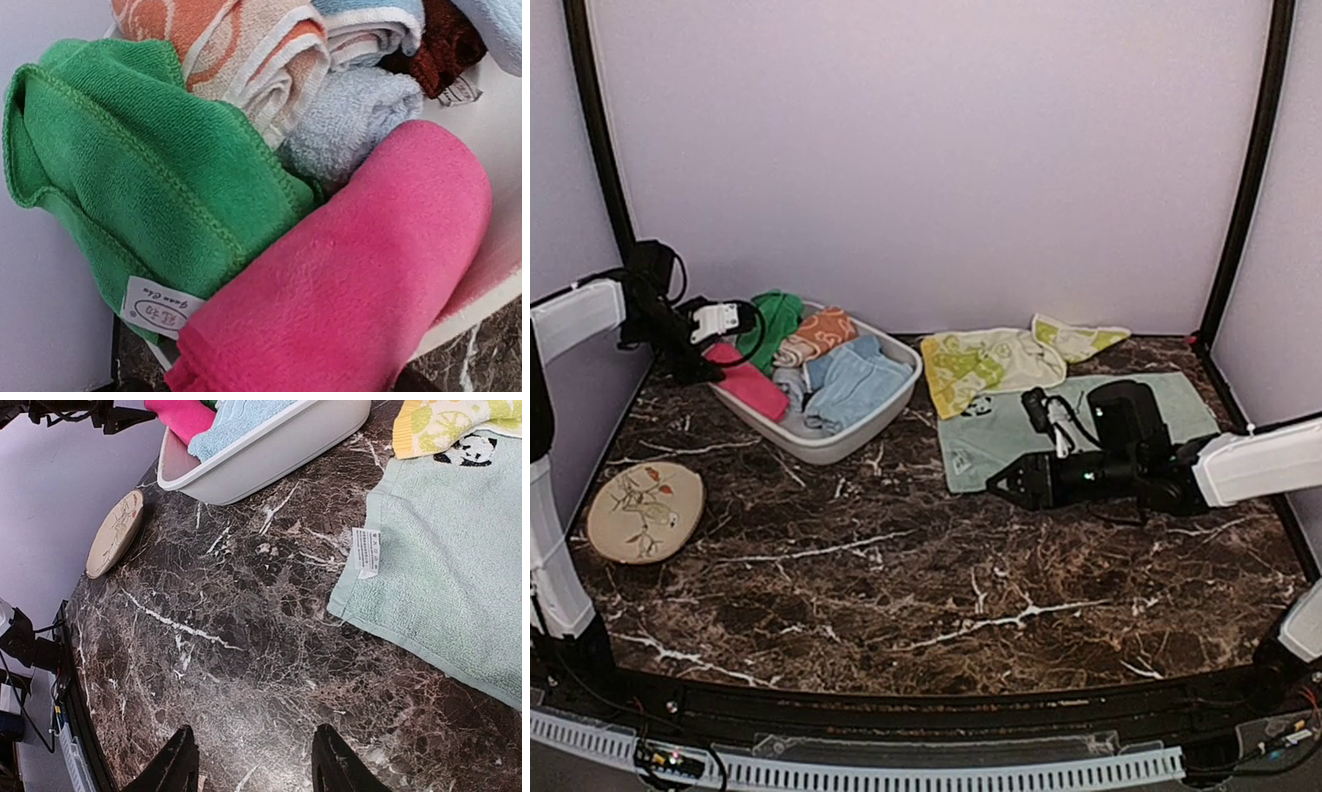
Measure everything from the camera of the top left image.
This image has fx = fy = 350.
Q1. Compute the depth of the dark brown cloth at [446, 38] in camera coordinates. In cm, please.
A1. Roughly 13.7 cm.

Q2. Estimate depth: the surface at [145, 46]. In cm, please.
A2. Looks like 13.5 cm.

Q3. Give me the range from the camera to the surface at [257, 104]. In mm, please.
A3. About 144 mm from the camera.

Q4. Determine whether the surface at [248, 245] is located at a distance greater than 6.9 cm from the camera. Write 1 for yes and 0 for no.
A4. 1

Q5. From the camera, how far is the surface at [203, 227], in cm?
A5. Maybe 13.0 cm.

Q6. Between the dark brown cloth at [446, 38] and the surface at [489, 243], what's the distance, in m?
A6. About 0.098 m.

